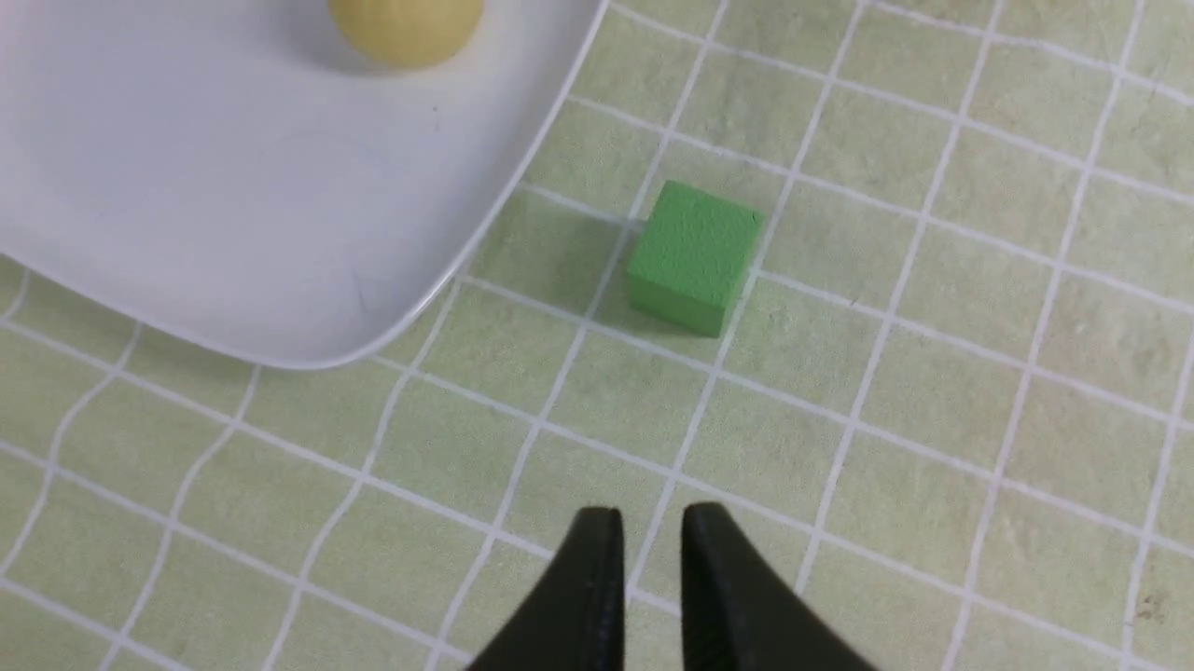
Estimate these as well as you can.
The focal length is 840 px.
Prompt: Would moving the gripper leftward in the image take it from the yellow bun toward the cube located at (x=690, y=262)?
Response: No

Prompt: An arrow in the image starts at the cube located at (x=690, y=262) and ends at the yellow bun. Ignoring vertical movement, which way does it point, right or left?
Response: Left

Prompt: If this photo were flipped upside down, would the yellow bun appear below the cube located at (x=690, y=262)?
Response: Yes

